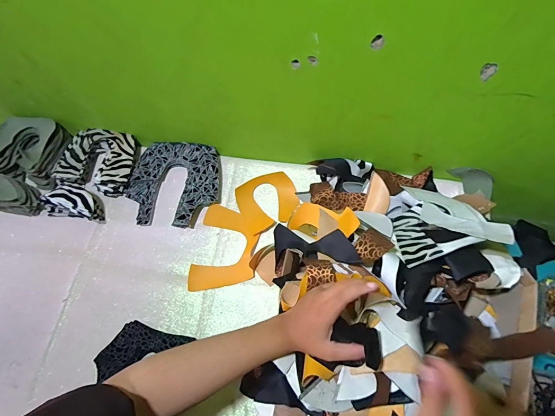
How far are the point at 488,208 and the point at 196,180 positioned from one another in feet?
1.854

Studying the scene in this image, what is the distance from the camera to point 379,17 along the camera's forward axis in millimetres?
384

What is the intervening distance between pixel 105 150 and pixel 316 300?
59.9 cm

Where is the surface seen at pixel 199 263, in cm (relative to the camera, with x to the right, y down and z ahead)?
(-15.3, 10.9, 62.7)

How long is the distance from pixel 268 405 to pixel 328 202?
361 millimetres

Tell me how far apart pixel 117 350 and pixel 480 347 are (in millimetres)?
541

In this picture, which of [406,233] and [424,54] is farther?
[406,233]

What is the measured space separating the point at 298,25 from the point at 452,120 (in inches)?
11.30

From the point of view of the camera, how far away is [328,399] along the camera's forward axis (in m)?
0.406

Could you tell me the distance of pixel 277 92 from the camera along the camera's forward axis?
0.534 m

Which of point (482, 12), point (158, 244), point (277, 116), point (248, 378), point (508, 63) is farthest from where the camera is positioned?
point (158, 244)

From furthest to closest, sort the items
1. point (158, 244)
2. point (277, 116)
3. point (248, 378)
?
point (158, 244)
point (277, 116)
point (248, 378)

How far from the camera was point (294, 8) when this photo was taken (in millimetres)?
399

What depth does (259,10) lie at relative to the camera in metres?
0.417

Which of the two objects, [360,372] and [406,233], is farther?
[406,233]

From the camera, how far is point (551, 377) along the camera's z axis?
574mm

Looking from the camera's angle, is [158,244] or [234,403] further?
[158,244]

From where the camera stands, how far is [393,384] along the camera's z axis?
414 mm

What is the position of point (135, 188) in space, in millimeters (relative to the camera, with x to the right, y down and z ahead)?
(-306, -43, 691)

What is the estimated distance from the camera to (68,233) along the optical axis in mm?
676

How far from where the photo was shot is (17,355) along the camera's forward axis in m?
0.576

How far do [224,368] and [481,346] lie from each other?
11.70 inches

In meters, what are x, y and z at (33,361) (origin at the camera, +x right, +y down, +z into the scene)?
(-0.435, 0.274, 0.572)
